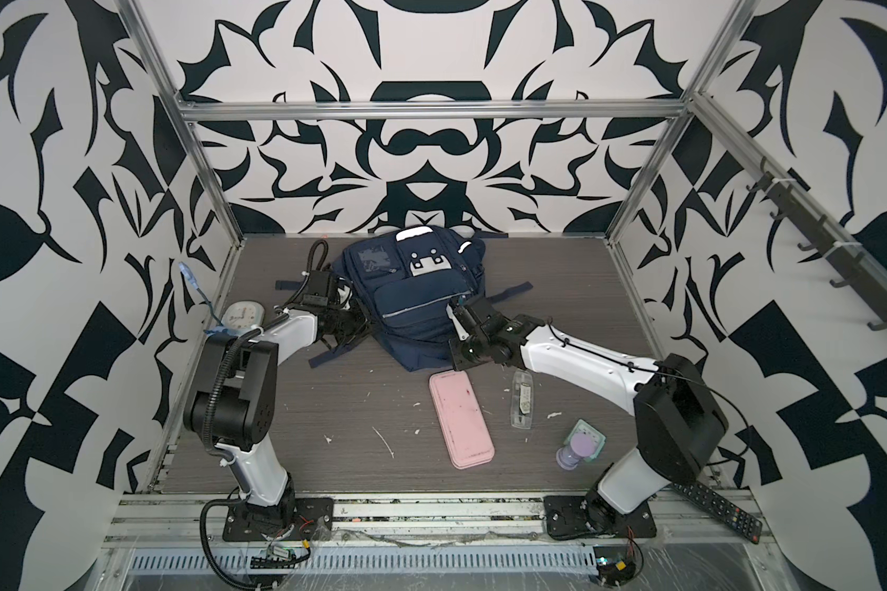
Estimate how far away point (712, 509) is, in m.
0.758
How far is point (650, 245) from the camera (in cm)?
110.6
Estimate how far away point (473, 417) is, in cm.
86.1
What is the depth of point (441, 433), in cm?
85.9
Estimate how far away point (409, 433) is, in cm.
86.5
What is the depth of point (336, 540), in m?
0.734
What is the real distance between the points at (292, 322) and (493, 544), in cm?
54.8
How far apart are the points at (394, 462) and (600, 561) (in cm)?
41.7
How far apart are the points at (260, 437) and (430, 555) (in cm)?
43.2
